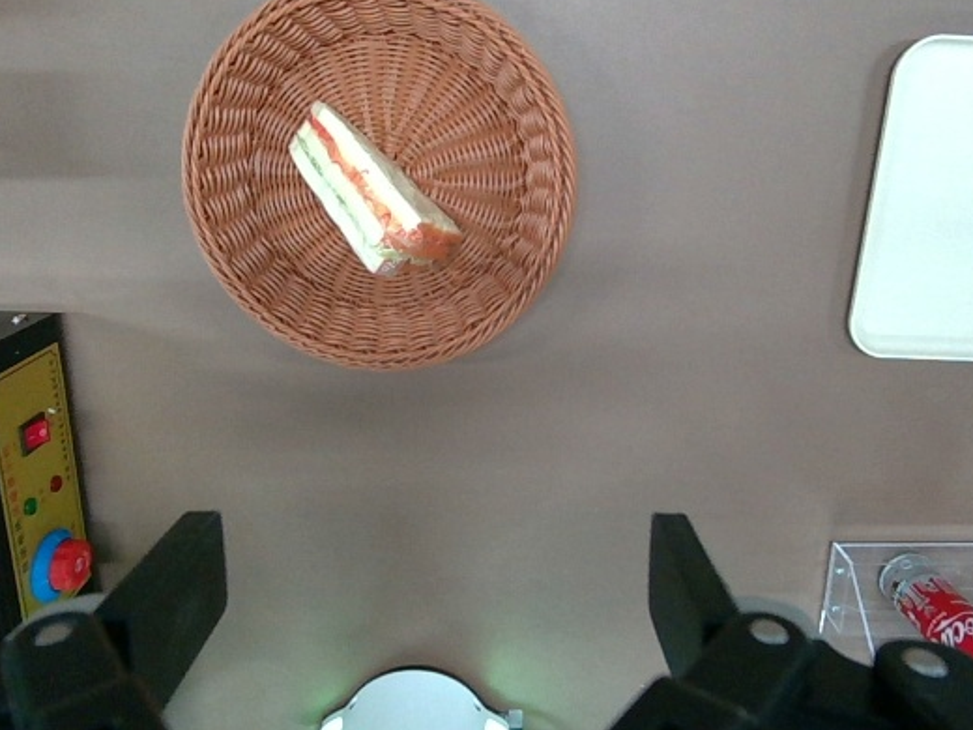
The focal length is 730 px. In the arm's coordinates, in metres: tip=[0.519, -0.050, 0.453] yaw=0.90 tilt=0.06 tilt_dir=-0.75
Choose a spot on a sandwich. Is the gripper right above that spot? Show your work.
Sandwich: pixel (373, 189)
Spot straight below the gripper: (481, 234)
Gap right in the image ≈ -0.071 m
Gap up in the image ≈ 0.046 m
Image right, in the arm's axes = (cos(yaw), sin(yaw)) = (cos(0.90), sin(0.90)) = (0.622, 0.783)
Image up, in the arm's axes = (-sin(yaw), cos(yaw)) = (-0.783, 0.622)
Move = gap right * image right + gap up * image up = -0.071 * (0.622, 0.783) + 0.046 * (-0.783, 0.622) = (-0.080, -0.027) m
Goal = tip + move = (0.519, -0.050) + (-0.080, -0.027) = (0.439, -0.077) m
Length of the move = sqrt((-0.080)^2 + (-0.027)^2) = 0.084 m
Lined up (within 0.02 m)? 0.084 >= 0.02, so no
